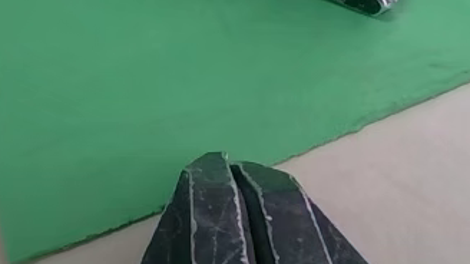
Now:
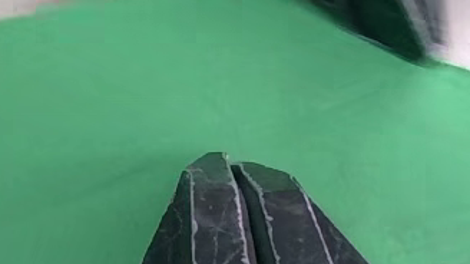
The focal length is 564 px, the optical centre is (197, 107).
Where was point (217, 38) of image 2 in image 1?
[191, 7]
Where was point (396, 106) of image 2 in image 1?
[359, 53]
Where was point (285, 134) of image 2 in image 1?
[256, 84]
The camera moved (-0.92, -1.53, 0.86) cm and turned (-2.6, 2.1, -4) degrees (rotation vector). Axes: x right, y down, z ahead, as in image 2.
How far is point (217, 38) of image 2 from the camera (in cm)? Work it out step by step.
In image 1: (191, 7)
Lens distortion: small
Corrected for the turn = (191, 7) rotated by (2.6, -2.1, 4) degrees = (178, -21)
Parallax in y = -21 − 38 = -59 px
Pixels from centre = -21 − 107 = -128 px
Depth = (focal length × move down − pixels from centre × move ahead) / parallax = (564 × (-1.53) − (-128) × 0.86) / (-59) = (-862.92 − (-110.08)) / (-59) = -752.84 / (-59) = 12.8 cm
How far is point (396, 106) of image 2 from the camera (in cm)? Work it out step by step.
In image 1: (359, 53)
Lens distortion: small
Corrected for the turn = (359, 53) rotated by (2.6, -2.1, 4) degrees = (342, 38)
Parallax in y = 38 − 106 = -68 px
Pixels from centre = 38 − 107 = -69 px
Depth = (focal length × move down − pixels from centre × move ahead) / parallax = (564 × (-1.53) − (-69) × 0.86) / (-68) = (-862.92 − (-59.34)) / (-68) = -803.58 / (-68) = 11.8 cm
